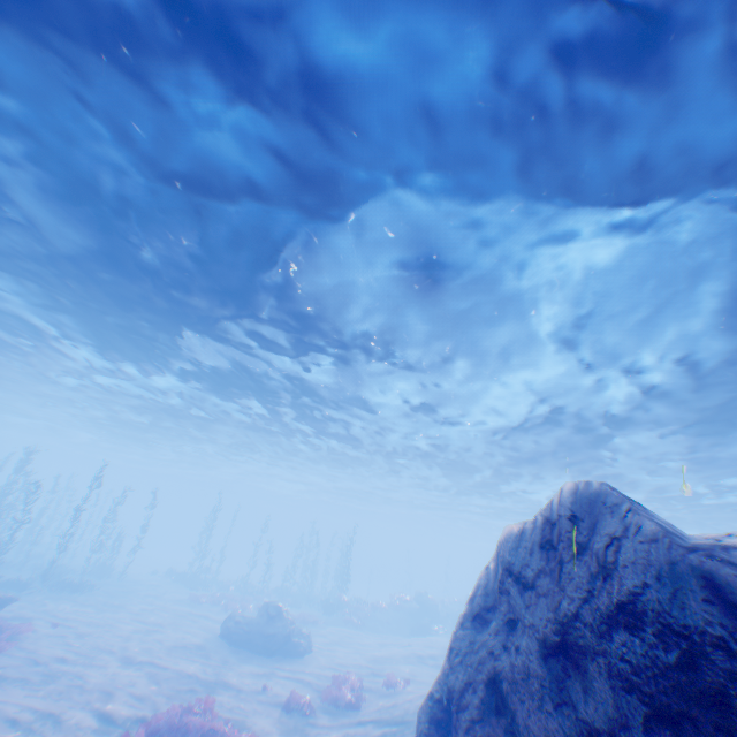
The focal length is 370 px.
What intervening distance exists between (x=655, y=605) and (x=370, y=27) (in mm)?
8268

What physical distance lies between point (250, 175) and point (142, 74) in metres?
2.45

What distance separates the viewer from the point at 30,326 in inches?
740

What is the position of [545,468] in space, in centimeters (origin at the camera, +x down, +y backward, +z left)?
(658, -2433, -1167)

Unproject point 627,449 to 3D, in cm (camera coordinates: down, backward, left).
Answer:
(418, -1898, -1332)

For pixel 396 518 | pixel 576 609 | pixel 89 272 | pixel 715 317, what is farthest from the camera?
pixel 396 518

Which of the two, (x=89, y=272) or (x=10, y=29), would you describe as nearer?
(x=10, y=29)

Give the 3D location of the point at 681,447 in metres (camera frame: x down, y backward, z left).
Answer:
(3.75, -17.52, -14.86)

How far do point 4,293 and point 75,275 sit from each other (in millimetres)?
5439

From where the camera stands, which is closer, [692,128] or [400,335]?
[692,128]

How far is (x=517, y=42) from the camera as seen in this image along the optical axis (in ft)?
18.2

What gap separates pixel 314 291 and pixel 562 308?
745 cm

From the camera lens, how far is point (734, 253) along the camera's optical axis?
8031 mm

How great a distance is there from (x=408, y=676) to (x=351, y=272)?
20.5 meters

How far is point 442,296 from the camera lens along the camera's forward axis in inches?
433

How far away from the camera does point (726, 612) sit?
3.18 metres

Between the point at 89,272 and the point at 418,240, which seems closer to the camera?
the point at 418,240

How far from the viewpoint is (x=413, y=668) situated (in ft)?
66.2

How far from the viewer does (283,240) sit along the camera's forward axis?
33.2ft

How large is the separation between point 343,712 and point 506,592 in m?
13.2

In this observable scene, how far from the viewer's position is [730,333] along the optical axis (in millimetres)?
10195

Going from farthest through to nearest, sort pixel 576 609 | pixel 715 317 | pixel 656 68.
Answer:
pixel 715 317, pixel 656 68, pixel 576 609

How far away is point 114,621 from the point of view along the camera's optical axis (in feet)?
65.2
